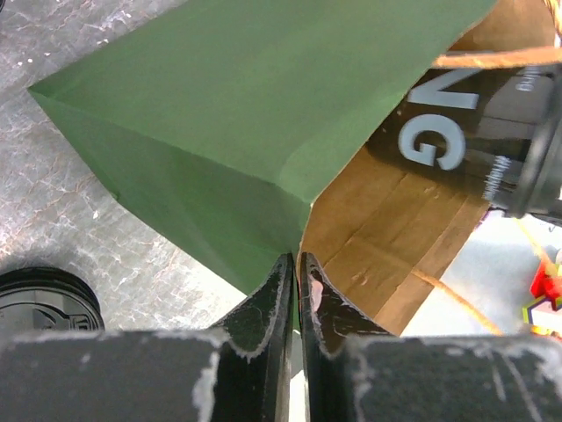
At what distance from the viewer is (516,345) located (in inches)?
1.26

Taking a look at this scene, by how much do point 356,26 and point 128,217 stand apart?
27.1 cm

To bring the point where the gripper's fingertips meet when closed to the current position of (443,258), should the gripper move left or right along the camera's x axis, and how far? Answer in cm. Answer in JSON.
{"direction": "right", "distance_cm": 8.3}

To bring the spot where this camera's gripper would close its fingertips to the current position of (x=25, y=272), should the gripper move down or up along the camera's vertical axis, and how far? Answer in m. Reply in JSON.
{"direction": "down", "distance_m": 0.027}

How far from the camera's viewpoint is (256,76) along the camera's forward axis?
0.164m

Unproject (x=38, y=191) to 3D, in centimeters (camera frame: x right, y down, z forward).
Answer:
(-19.8, -1.6, 32.0)

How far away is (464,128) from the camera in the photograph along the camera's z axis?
19.5cm

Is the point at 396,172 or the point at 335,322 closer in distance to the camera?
the point at 335,322

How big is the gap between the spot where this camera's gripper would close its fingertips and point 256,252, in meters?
0.017

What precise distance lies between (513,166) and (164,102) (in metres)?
0.174

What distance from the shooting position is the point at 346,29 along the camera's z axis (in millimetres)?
169

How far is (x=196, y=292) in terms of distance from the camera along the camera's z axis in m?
0.394

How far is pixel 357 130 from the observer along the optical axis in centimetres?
12.4

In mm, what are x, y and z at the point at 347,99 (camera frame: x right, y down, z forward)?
(24, -40, 136)

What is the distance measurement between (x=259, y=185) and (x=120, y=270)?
279mm

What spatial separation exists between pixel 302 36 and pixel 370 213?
0.357 ft

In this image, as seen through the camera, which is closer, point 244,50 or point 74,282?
point 244,50

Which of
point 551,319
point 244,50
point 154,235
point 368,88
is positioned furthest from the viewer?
point 551,319

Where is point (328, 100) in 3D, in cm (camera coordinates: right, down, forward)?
(1.8, -4.0, 13.8)

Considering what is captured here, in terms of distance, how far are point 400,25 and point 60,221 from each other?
1.000 ft

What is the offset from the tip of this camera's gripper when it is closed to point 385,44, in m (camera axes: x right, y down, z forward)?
(0.037, -0.088, 0.005)

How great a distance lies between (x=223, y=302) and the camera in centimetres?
41.0

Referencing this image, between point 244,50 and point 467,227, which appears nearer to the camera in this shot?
point 244,50

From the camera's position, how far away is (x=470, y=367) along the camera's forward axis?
0.101ft

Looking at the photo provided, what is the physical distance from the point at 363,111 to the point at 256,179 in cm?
4.4

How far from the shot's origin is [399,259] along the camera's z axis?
0.205 metres

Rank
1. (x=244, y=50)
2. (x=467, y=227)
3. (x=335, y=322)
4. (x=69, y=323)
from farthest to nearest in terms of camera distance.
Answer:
(x=69, y=323) → (x=467, y=227) → (x=244, y=50) → (x=335, y=322)
